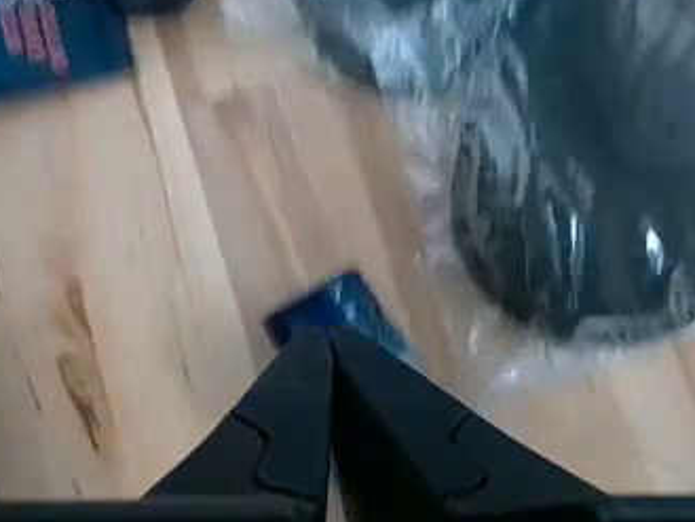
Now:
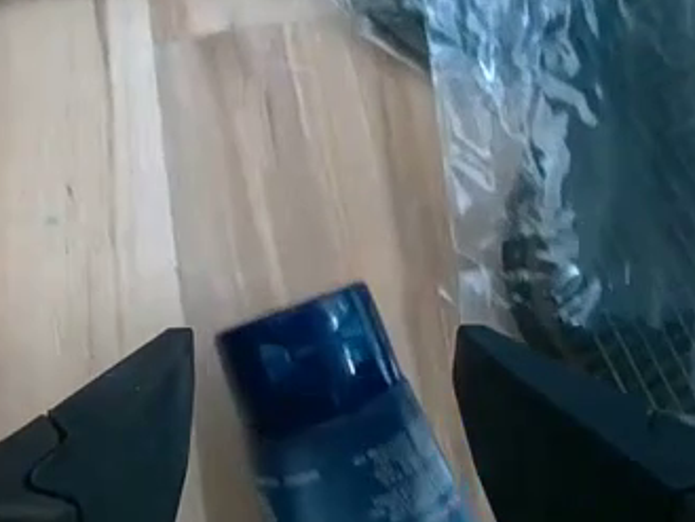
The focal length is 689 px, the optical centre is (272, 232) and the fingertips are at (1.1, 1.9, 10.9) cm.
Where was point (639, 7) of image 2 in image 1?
[526, 32]
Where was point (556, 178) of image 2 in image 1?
[483, 168]
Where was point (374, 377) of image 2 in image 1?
[369, 333]
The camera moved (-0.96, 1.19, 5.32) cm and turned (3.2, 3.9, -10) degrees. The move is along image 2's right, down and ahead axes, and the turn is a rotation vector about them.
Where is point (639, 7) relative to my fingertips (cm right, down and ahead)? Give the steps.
Same point in image 1: (526, 32)
Lens distortion: small
Without the rotation = (526, 32) rotated by (-3.2, -3.9, 10) degrees = (498, 118)
Disparity in x = 498 - 639 = -141 px
Pixels from centre = 498 - 272 = 226 px
Depth = (focal length × move right - pixels from centre × move ahead) / disparity = (689 × (-0.96) - 226 × 5.32) / (-141) = (-661.44 - 1202.32) / (-141) = -1863.76 / (-141) = 13.2 cm
Right of the camera = (x - centre x) × depth / focal length = (639 - 272) × 13.2 / 689 = 7.0 cm
Down from the camera = (y - centre y) × depth / focal length = (7 - 232) × 13.2 / 689 = -4.3 cm
Offset = (right, down, depth) - fingertips = (7.0, -4.3, 13.2) - (1.1, 1.9, 10.9) = (5.9, -6.2, 2.3) cm
Between the fingers? no
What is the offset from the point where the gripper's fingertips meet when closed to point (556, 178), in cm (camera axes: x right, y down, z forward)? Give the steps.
Same point in image 1: (483, 168)
Lens distortion: small
Without the rotation = (483, 168) rotated by (-3.2, -3.9, 10) degrees = (437, 240)
Disparity in x = 437 - 556 = -119 px
Pixels from centre = 437 - 272 = 165 px
Depth = (focal length × move right - pixels from centre × move ahead) / disparity = (689 × (-0.96) - 165 × 5.32) / (-119) = (-661.44 - 877.8) / (-119) = -1539.24 / (-119) = 12.9 cm
Right of the camera = (x - centre x) × depth / focal length = (556 - 272) × 12.9 / 689 = 5.3 cm
Down from the camera = (y - centre y) × depth / focal length = (178 - 232) × 12.9 / 689 = -1.0 cm
Offset = (right, down, depth) - fingertips = (5.3, -1.0, 12.9) - (1.1, 1.9, 10.9) = (4.2, -2.9, 2.0) cm
Between the fingers? no
